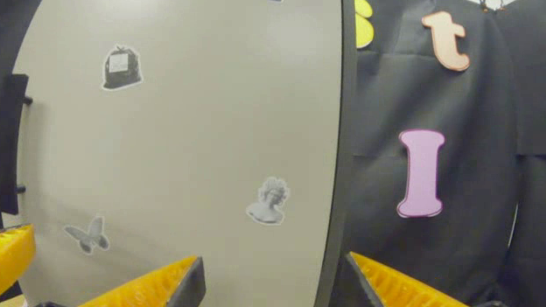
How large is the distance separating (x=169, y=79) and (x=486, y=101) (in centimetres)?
106.7

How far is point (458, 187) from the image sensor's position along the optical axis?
0.766 metres

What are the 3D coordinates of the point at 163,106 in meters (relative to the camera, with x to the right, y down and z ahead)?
(-0.091, -0.045, 0.217)

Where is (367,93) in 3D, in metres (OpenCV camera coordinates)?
(0.306, -0.220, 0.849)

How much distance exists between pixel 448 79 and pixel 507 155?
1.283ft

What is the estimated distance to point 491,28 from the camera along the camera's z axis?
84.5 cm

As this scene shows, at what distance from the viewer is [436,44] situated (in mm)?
856

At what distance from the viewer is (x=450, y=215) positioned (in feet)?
2.471

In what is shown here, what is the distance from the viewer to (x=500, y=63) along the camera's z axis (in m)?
0.817

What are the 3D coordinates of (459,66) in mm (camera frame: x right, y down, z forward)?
(701, -371, 834)

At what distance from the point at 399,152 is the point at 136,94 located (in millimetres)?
781

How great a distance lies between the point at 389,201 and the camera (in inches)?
30.43

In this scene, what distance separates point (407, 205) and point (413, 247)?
0.152m

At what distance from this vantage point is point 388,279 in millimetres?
111

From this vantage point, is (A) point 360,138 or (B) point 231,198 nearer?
(B) point 231,198

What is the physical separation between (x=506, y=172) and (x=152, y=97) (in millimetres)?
1088

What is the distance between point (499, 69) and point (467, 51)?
170 millimetres

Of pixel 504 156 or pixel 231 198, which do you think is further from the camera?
pixel 504 156

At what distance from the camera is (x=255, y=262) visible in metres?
0.240

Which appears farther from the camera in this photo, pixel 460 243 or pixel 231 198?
pixel 460 243

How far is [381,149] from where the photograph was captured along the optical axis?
812 millimetres
